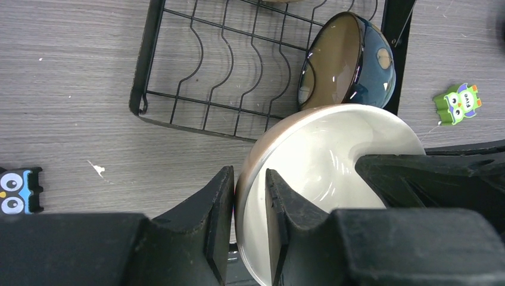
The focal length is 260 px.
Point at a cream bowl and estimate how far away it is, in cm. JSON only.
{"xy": [311, 147], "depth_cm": 17.8}
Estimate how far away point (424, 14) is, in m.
0.393
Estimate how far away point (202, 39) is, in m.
0.306
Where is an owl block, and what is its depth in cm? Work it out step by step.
Pixel: (458, 102)
Edges: (437, 111), (477, 97)
Span in the image = sqrt((477 - 437)^2 + (111 - 97)^2) = 42 px
Real span: about 6.6 cm
Distance from the camera = focal length * real span / span in the image = 260 * 6.6 / 42 = 40.9 cm
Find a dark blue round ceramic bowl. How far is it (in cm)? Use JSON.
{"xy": [348, 75], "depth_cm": 22.3}
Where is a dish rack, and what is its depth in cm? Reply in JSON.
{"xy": [216, 80], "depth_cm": 31.1}
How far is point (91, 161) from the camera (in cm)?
27.7
